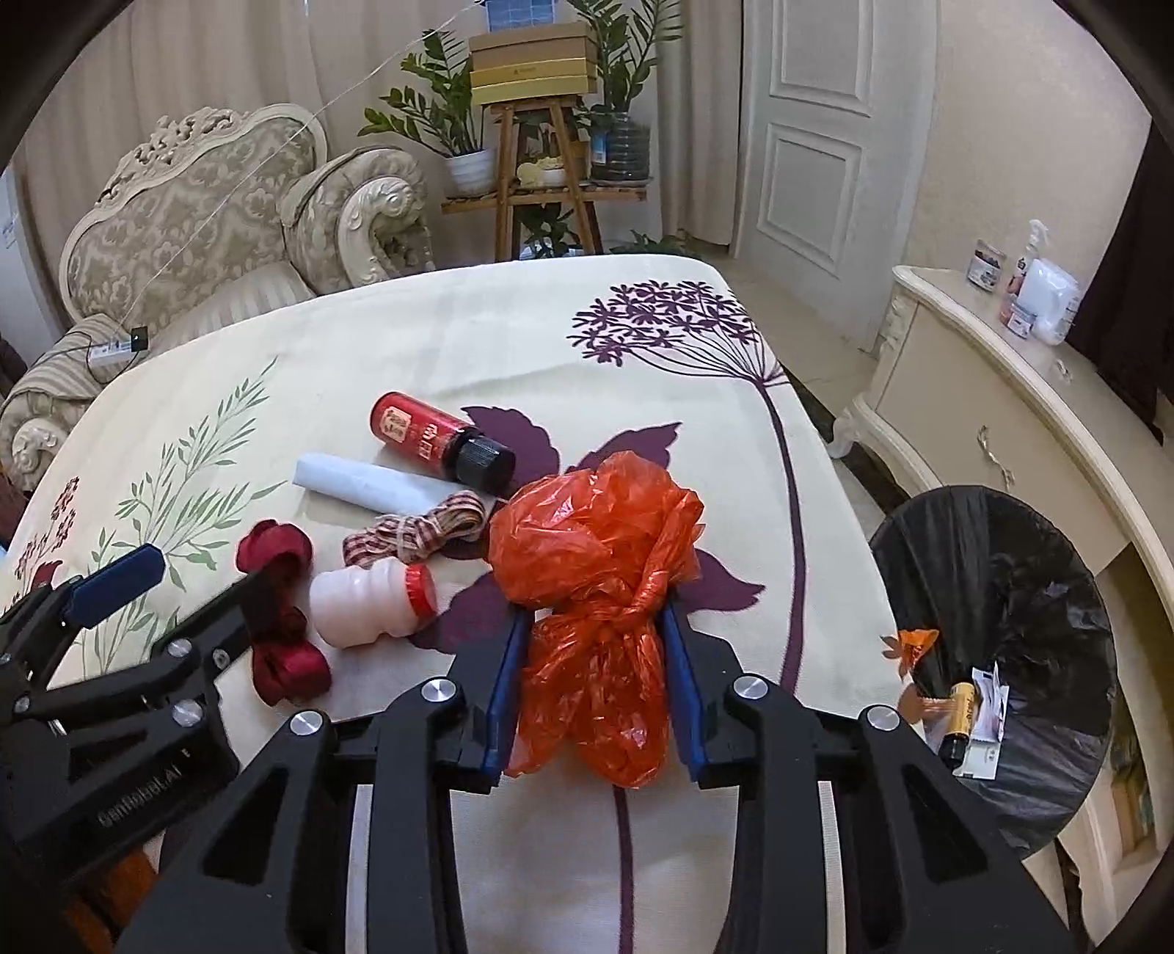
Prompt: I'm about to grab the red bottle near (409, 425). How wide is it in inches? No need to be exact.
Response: 1 in.

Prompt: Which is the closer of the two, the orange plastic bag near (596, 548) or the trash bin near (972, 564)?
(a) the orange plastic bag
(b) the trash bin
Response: (a) the orange plastic bag

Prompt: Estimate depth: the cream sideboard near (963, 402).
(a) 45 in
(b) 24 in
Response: (b) 24 in

